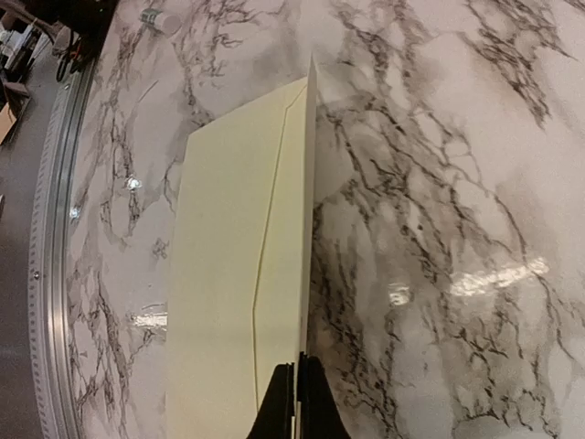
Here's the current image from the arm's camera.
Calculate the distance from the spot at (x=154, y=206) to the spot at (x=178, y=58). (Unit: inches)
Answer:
5.3 in.
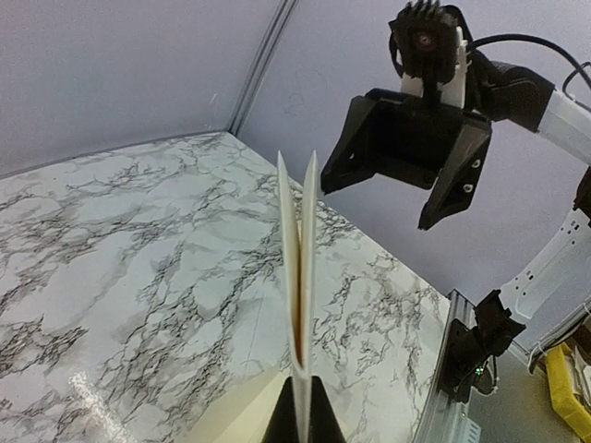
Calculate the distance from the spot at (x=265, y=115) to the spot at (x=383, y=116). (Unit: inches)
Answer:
25.1 in.
